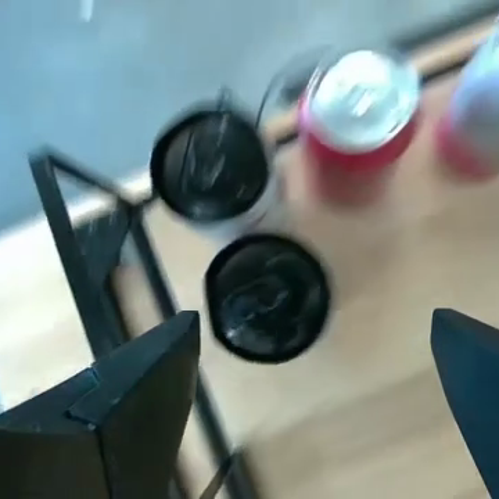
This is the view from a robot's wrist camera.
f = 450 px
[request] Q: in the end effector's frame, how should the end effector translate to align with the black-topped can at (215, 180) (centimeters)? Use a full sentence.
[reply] To face the black-topped can at (215, 180) head-on, the hand should translate 3.7 centimeters to the left and 1.9 centimeters up.
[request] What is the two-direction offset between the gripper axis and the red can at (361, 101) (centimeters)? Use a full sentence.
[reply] The horizontal and vertical correction to target the red can at (361, 101) is 3.0 centimeters to the right and 5.0 centimeters up.
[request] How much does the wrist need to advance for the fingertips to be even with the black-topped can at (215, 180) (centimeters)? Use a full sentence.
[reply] Looking down the gripper's axis, the fingertips are behind the black-topped can at (215, 180) by 9.3 centimeters.
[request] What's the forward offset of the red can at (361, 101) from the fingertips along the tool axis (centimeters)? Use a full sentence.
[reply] Along the gripper's pointing direction, the red can at (361, 101) lies ahead of the fingertips by 13.7 centimeters.
